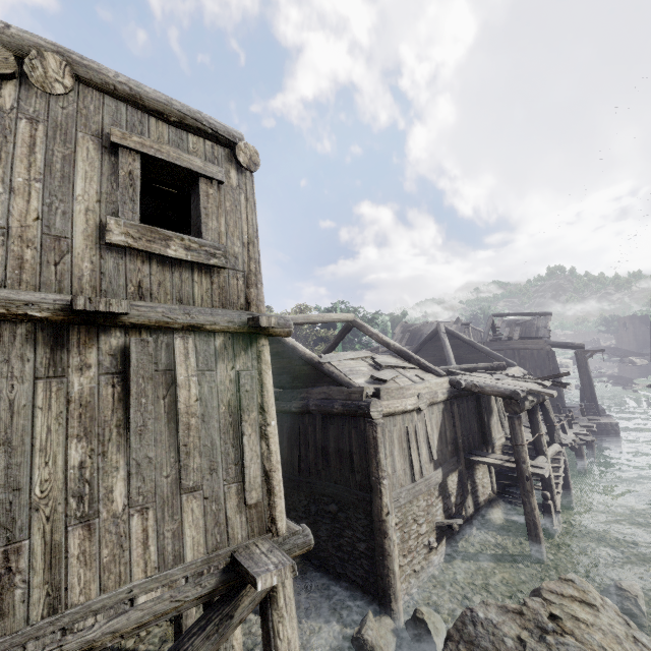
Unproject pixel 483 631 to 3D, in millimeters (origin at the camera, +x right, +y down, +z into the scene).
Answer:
(2992, 5781, 6156)

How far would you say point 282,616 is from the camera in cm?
386

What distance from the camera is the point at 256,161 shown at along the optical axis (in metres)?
4.93

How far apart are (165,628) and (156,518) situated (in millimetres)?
7445

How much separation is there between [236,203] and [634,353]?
317ft

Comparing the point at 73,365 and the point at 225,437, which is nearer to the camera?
the point at 73,365

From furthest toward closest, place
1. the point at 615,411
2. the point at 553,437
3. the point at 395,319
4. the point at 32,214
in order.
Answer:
the point at 395,319 → the point at 615,411 → the point at 553,437 → the point at 32,214

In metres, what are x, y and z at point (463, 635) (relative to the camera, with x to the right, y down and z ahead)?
(2.65, 5.95, 6.25)

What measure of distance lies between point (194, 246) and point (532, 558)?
1326 centimetres

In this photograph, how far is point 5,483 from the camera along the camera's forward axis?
2.69 meters

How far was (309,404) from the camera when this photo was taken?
10.8 m

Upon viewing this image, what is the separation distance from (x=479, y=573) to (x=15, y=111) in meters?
13.9

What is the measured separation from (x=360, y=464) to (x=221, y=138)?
8338 millimetres

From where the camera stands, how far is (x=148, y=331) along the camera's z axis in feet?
11.8

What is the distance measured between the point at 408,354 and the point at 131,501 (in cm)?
1170

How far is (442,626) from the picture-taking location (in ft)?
25.1

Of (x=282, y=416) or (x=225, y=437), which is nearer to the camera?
(x=225, y=437)

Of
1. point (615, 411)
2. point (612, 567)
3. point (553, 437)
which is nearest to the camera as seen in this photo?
point (612, 567)

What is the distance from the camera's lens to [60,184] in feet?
11.1

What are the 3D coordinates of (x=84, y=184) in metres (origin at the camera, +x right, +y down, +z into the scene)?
(-2.59, -1.52, 3.51)

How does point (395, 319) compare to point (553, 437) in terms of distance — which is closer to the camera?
point (553, 437)

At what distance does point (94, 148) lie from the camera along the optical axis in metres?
3.63

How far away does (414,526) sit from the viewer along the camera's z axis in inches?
376
